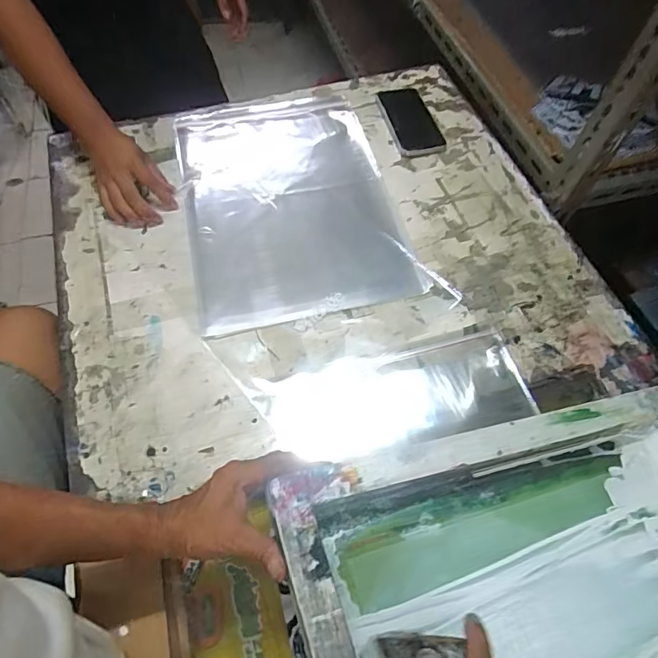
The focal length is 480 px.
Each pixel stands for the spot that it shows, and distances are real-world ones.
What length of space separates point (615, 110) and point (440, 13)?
1.842 feet

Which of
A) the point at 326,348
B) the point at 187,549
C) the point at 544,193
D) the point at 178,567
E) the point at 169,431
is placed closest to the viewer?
the point at 187,549

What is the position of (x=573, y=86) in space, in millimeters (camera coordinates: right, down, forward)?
(421, -417, 835)

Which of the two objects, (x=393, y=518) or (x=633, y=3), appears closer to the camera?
(x=393, y=518)

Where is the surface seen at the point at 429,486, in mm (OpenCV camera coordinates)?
(95, 150, 462)

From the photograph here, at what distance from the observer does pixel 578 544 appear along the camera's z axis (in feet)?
1.500

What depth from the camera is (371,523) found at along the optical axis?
436 millimetres

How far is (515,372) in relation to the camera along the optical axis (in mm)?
593

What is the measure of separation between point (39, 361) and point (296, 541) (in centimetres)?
38.7

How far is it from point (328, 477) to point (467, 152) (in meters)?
0.612

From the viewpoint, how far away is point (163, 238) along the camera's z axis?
0.693 metres

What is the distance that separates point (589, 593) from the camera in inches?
17.04

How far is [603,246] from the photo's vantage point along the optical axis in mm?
869

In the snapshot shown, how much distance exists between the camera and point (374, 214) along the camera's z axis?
2.361 ft

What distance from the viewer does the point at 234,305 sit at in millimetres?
637

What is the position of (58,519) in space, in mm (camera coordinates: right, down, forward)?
(-208, 147, 374)

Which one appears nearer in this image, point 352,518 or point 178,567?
point 352,518

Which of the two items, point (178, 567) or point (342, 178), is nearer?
point (178, 567)

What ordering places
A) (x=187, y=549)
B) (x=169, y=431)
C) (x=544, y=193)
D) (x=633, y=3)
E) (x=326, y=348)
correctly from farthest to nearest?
1. (x=633, y=3)
2. (x=544, y=193)
3. (x=326, y=348)
4. (x=169, y=431)
5. (x=187, y=549)

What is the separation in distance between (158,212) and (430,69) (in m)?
0.581

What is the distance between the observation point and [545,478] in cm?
49.1

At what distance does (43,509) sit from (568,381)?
22.08 inches

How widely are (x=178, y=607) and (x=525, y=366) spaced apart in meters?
0.465
